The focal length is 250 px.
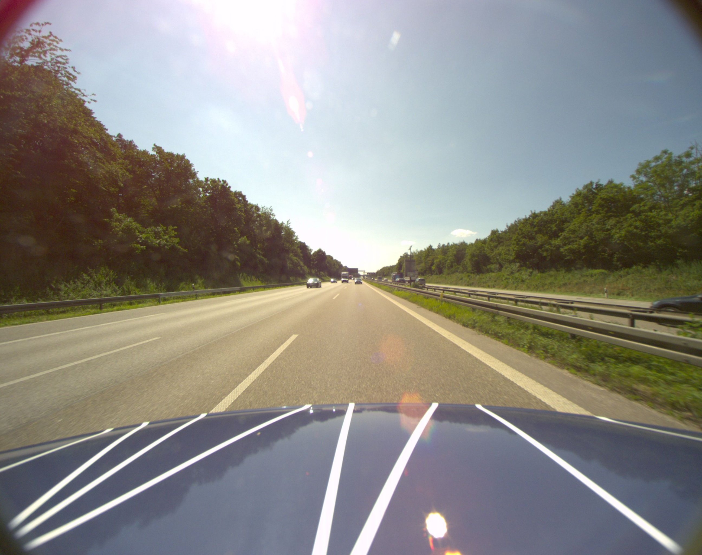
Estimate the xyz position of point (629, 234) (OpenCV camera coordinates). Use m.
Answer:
(28.92, -4.72, 25.69)

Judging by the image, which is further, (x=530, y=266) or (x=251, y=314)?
(x=530, y=266)

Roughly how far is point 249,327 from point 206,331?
1.30 meters

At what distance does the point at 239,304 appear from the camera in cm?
1658

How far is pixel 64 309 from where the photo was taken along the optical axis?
1162 centimetres

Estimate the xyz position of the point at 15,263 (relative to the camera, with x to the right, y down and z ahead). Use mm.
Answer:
(-20343, -1039, 14879)

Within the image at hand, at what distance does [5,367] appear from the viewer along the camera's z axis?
5.11 metres

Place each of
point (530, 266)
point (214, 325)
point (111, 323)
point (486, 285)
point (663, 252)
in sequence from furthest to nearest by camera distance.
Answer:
point (486, 285) → point (530, 266) → point (663, 252) → point (111, 323) → point (214, 325)

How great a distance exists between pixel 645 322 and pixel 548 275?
129ft

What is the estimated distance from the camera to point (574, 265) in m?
35.6

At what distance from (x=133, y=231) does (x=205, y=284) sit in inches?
330

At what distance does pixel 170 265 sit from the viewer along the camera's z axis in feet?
89.2

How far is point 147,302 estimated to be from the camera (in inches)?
758

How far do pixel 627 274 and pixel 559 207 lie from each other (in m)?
21.6

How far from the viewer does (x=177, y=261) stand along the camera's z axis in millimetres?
28090

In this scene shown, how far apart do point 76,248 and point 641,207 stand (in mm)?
61422

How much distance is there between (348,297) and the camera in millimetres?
20367

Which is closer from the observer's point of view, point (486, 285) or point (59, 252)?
point (59, 252)

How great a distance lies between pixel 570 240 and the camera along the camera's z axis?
34932 millimetres

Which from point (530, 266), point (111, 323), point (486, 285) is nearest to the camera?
point (111, 323)

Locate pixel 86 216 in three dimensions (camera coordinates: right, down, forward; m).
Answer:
(-22.41, -5.34, 20.76)

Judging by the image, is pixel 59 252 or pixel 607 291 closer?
pixel 59 252

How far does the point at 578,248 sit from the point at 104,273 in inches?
2006
